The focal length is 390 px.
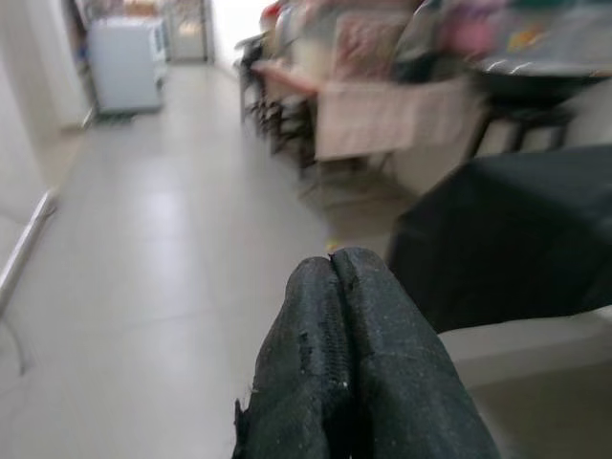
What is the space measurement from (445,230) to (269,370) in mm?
590

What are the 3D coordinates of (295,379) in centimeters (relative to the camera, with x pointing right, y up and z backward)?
(-0.3, -2.3, -5.9)

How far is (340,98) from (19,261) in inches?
45.29

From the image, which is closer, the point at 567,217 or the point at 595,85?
the point at 567,217

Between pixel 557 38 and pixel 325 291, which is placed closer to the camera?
pixel 325 291

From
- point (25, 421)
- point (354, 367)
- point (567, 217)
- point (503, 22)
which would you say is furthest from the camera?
point (503, 22)

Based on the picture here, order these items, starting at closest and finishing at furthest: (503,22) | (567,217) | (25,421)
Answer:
1. (567,217)
2. (25,421)
3. (503,22)

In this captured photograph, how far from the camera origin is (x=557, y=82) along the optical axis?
0.92m

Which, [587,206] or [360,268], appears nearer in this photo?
[360,268]

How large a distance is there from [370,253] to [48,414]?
42.09 inches

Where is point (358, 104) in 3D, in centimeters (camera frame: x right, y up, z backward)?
(12.6, 34.5, -109.0)

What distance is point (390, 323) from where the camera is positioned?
6.6 cm

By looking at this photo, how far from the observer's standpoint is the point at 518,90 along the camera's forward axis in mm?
947

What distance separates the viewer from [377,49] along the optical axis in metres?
1.06

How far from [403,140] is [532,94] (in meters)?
0.36

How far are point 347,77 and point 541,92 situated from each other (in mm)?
481

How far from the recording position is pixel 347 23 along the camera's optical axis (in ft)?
3.30

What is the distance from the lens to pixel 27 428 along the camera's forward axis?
0.85m

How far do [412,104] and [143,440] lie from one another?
1.09m

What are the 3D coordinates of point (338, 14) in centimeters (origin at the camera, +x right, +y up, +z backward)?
(6.5, 54.4, -99.2)

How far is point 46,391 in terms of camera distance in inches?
36.18

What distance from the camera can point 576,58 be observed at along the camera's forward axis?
2.928ft

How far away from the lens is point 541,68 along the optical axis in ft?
2.95
